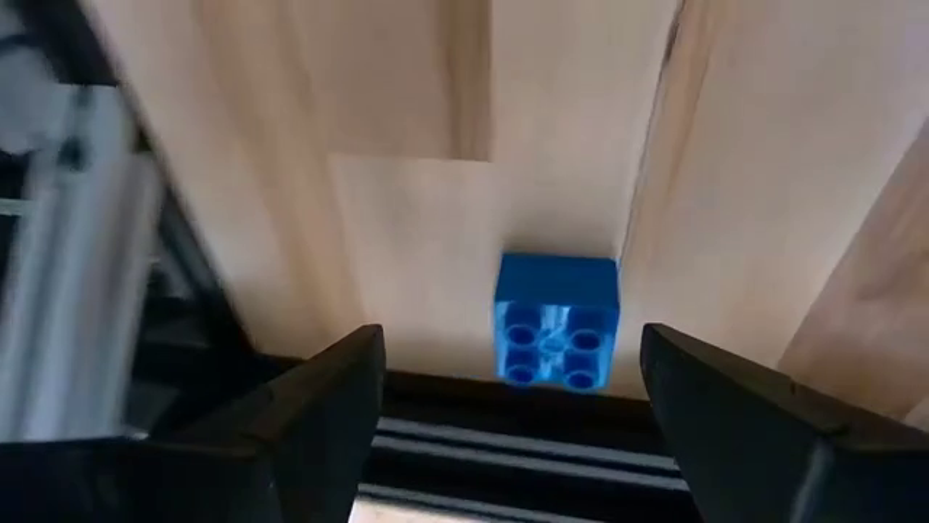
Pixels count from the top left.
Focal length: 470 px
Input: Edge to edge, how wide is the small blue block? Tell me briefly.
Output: About 30 mm, judging by the image.
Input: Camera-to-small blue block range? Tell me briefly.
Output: Around 119 mm.
